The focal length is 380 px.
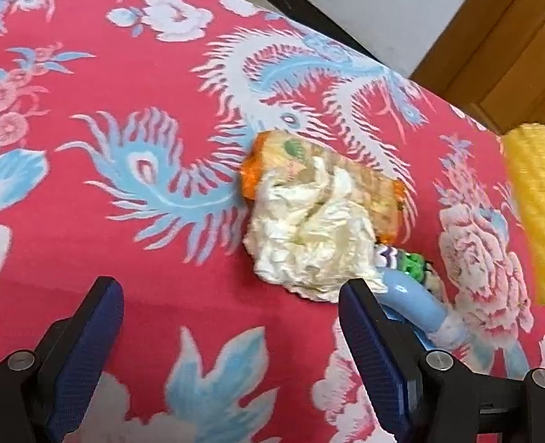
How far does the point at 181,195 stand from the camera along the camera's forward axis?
181mm

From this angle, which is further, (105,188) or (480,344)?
(480,344)

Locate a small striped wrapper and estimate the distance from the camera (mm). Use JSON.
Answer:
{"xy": [403, 260], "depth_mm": 195}

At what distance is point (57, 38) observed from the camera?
200 mm

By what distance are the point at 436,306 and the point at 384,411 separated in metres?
0.111

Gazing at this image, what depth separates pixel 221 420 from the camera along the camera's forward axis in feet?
0.442

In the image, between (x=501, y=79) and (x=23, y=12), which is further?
(x=501, y=79)

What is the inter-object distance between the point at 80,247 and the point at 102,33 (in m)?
0.161

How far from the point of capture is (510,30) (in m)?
1.163

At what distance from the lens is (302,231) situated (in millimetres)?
155

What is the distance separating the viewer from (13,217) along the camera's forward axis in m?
0.138

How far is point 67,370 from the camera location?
0.073 m

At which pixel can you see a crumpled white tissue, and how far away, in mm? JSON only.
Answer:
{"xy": [310, 236], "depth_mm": 154}

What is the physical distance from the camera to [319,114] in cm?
26.4

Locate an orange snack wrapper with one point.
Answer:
(359, 185)

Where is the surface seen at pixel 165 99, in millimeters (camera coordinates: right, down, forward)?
(-62, -71, 210)

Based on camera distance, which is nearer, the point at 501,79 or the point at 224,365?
the point at 224,365

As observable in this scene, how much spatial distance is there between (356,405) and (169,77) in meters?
0.213

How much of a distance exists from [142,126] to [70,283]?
0.096 metres

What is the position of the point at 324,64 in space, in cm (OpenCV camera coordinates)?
(4.7, -13.5, 31.1)
